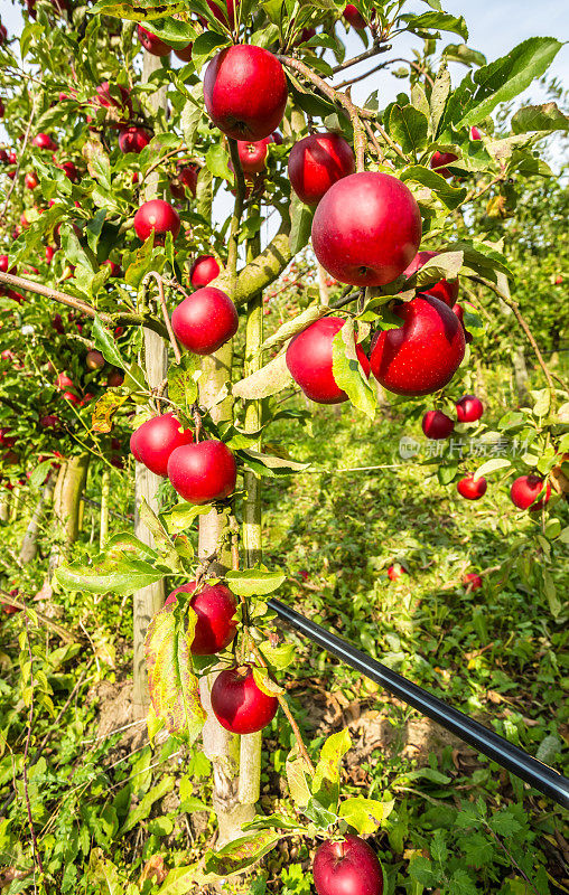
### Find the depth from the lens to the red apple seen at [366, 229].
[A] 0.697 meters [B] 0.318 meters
B

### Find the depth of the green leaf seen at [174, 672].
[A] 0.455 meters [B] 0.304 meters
A

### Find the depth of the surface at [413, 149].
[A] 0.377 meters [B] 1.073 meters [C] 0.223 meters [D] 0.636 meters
A

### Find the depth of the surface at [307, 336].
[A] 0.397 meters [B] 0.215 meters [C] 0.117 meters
A

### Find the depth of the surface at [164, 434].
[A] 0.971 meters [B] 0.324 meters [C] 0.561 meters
C

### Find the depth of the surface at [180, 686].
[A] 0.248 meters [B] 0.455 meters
B

